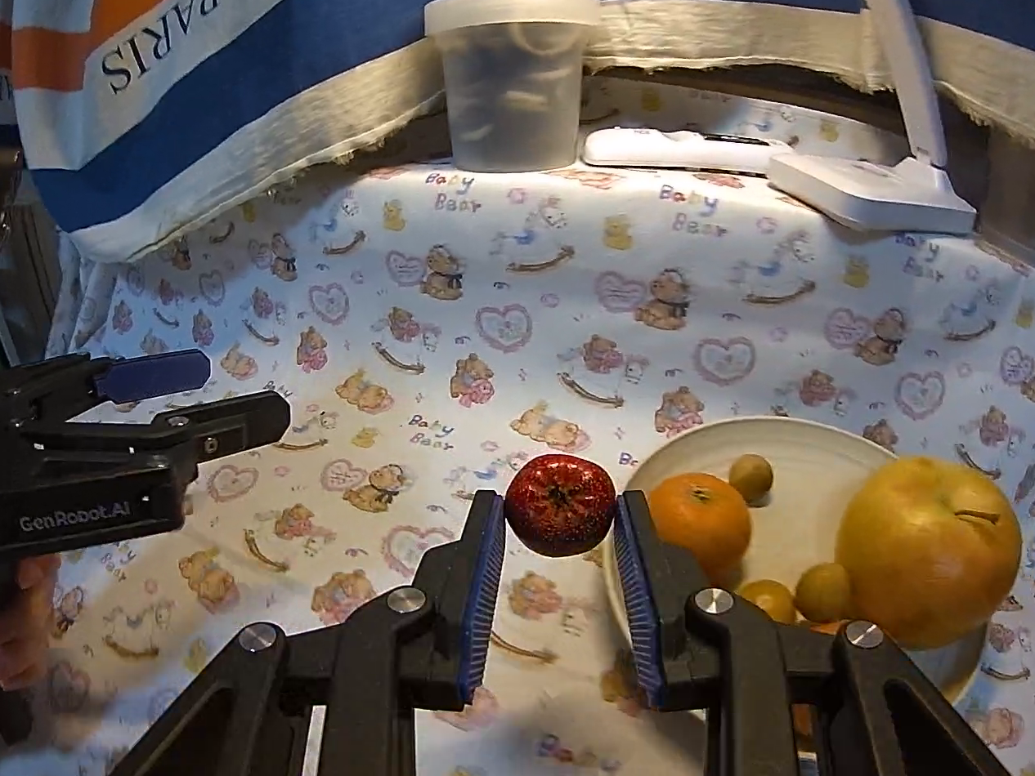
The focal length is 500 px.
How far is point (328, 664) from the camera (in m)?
0.064
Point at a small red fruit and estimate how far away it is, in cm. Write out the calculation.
Location: (560, 505)
Edge pixels: (543, 555), (576, 456)
Span in pixels = √((576 - 543)² + (555 - 456)²) = 104 px
True span ≈ 2.7 cm
Distance from the camera = focal length · true span / span in pixels = 500 · 2.7 / 104 = 13.0 cm
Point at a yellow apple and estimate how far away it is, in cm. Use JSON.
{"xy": [929, 552], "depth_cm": 13.3}
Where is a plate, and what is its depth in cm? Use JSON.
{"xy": [789, 434], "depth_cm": 26.8}
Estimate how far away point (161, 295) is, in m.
0.355
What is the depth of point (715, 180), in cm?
25.7
